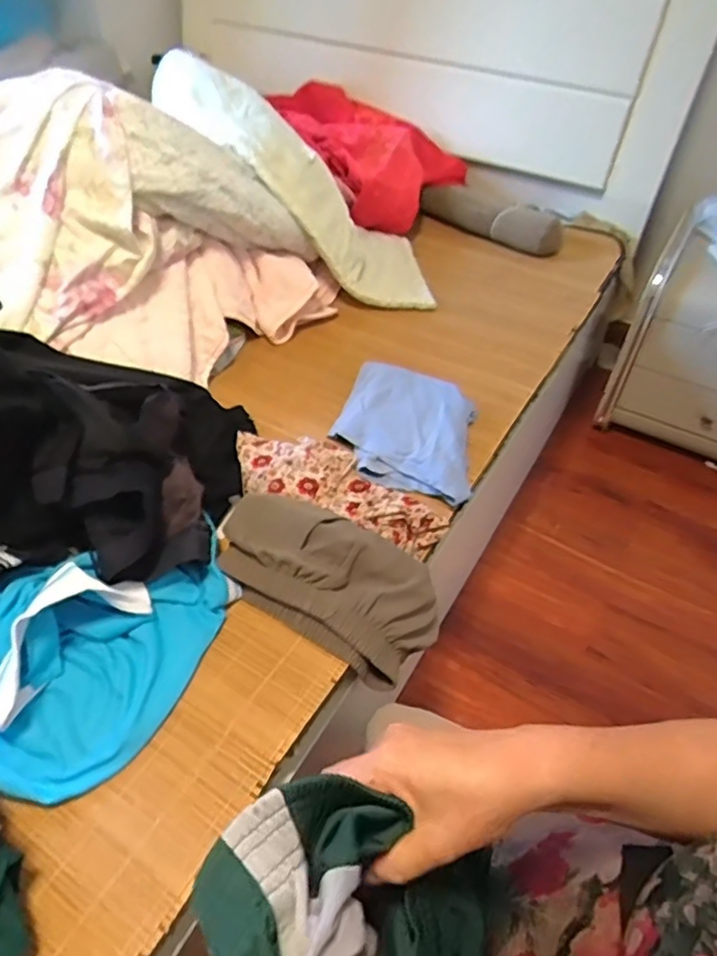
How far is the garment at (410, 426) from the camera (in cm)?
102.4
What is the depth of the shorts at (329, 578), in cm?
83.6
